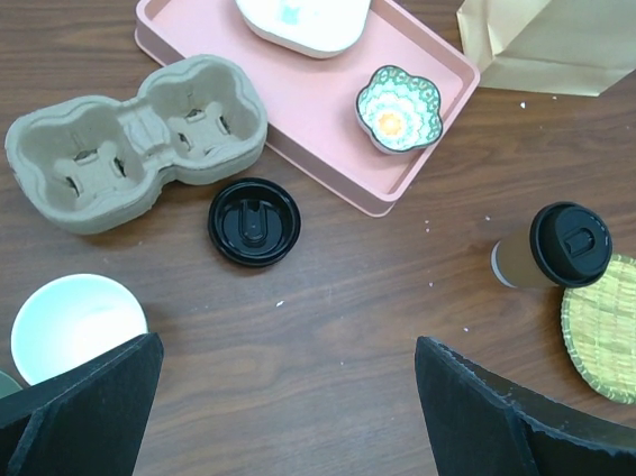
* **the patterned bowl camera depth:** 0.50 meters
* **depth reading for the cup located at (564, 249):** 0.41 meters
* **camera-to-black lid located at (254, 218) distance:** 0.44 meters
